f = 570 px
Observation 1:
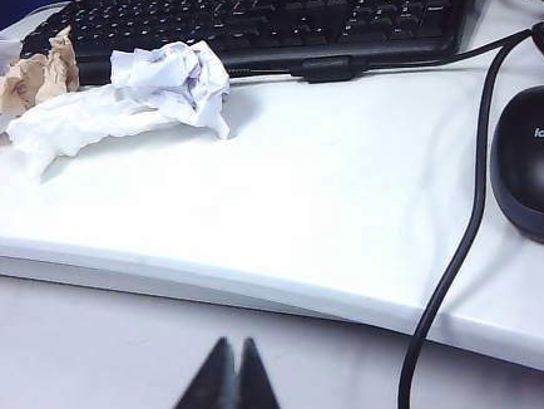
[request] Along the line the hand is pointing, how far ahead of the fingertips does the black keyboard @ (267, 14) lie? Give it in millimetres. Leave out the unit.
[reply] 381
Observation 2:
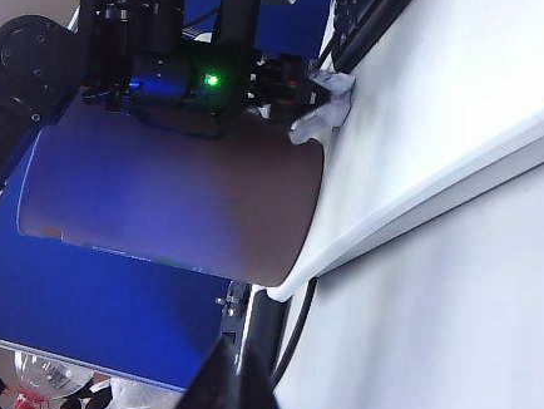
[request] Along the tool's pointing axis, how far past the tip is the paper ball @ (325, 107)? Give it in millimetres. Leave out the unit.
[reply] 395
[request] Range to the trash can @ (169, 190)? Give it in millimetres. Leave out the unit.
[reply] 511
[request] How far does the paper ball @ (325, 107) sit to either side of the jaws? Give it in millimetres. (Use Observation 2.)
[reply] right: 35
